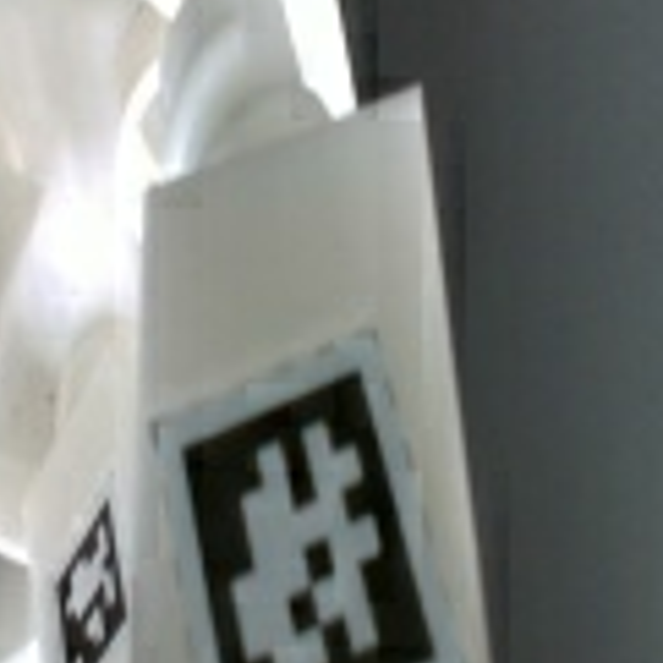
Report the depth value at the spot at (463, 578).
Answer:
3.2 inches.
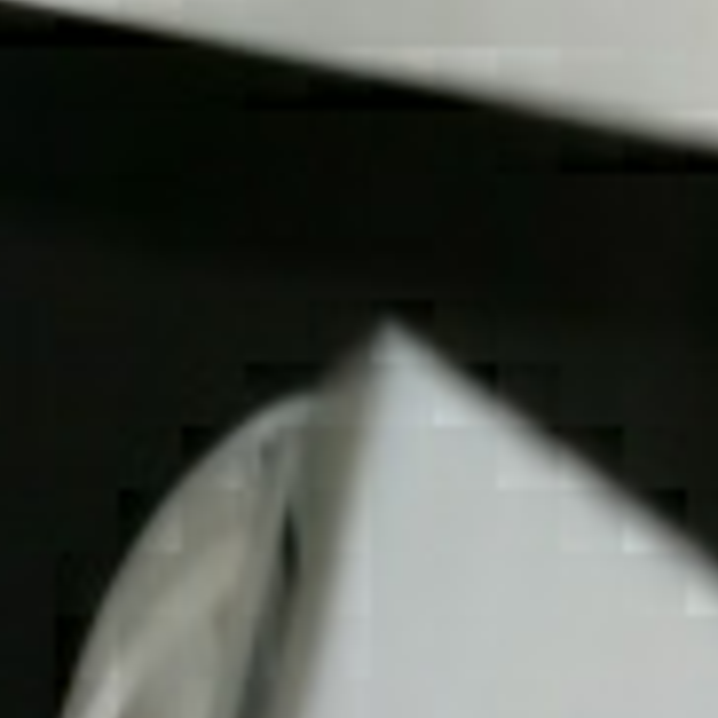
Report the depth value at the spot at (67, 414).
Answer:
6.9 inches.
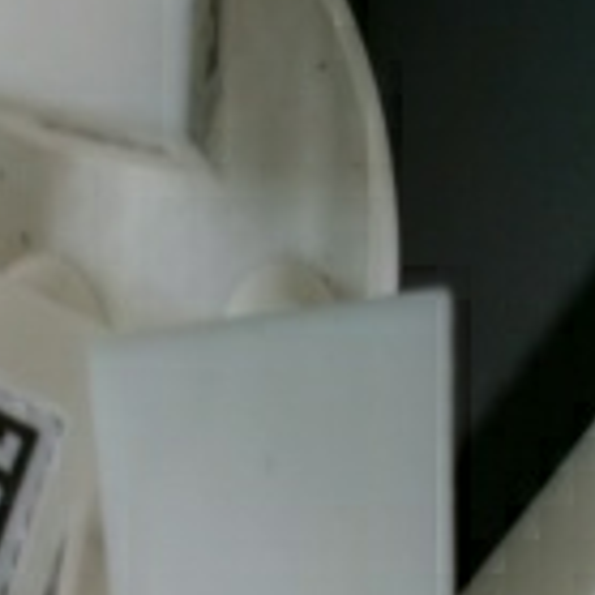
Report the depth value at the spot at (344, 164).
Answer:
6.0 inches.
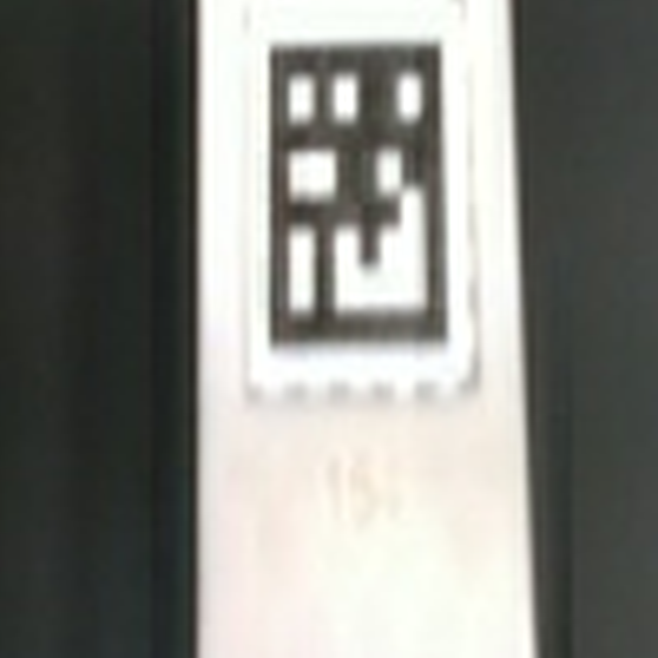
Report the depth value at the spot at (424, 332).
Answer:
4.4 inches.
